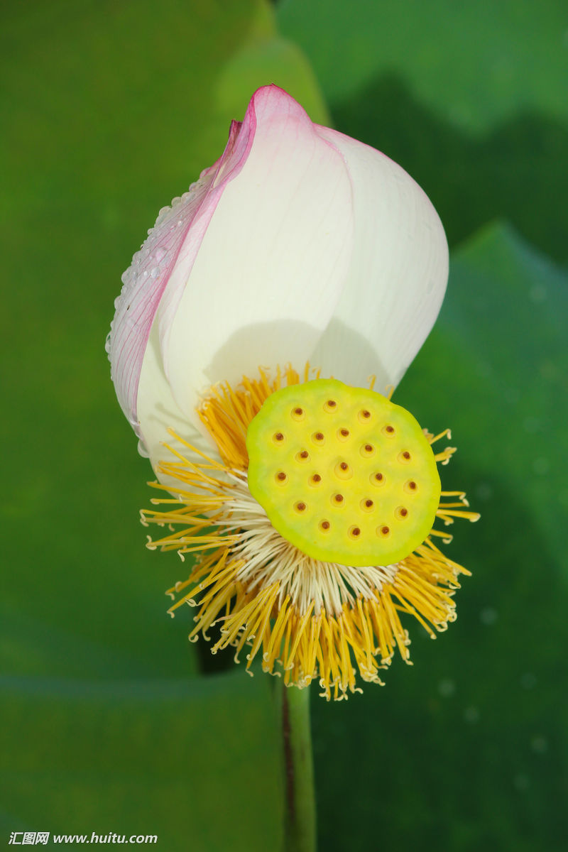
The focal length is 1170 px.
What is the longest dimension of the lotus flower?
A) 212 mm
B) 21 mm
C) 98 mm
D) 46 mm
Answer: C
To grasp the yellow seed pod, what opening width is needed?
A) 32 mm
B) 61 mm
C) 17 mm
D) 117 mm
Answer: A
